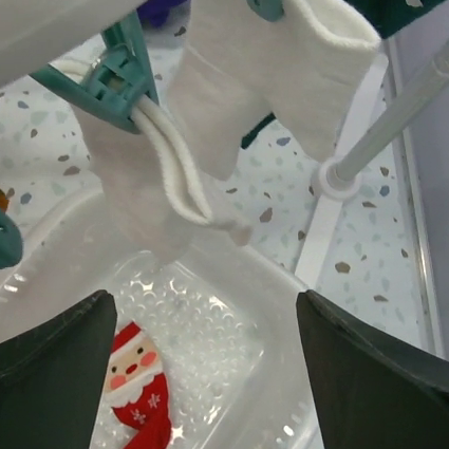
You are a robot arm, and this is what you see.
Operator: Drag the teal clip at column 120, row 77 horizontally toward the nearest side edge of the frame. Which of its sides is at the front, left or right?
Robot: left
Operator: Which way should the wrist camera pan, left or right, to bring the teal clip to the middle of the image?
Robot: left
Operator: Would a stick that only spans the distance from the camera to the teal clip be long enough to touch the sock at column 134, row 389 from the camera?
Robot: no
